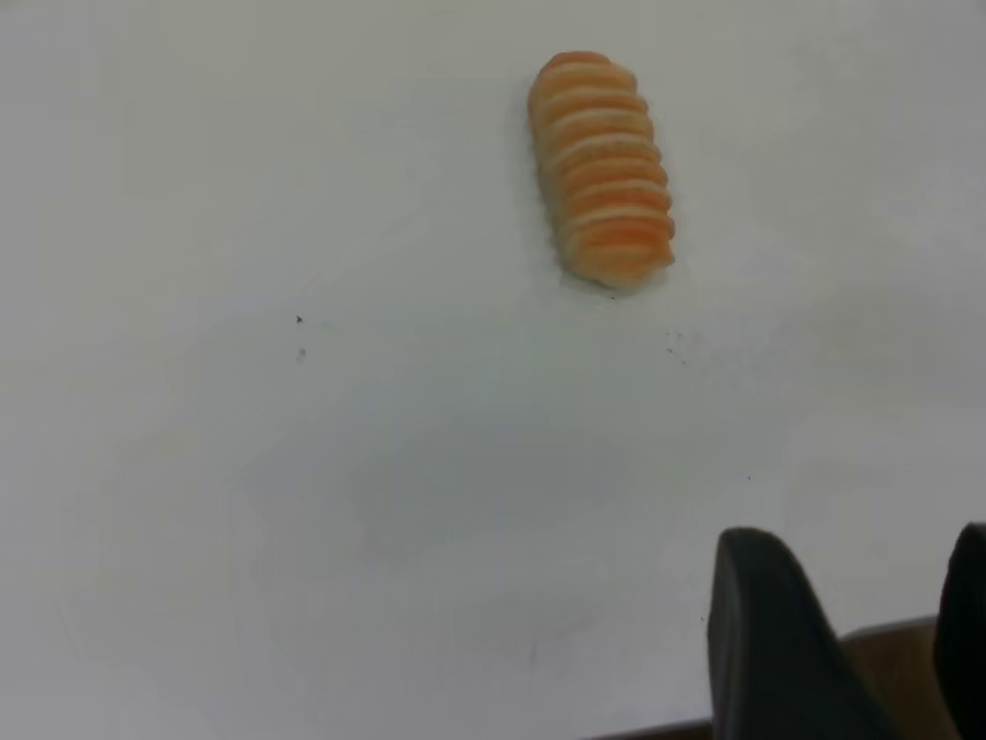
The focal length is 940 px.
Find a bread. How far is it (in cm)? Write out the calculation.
Location: (604, 178)
Endpoints: (543, 185), (659, 153)
Size in pixels = √((659 − 543)² + (185 − 153)²) = 120 px
Real size ≈ 6.2 cm
Depth = focal length × real size ÷ size in pixels = 940 × 6.2 ÷ 120 = 48.6 cm
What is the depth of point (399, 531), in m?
0.448
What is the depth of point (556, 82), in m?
0.500
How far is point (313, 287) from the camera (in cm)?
50.9
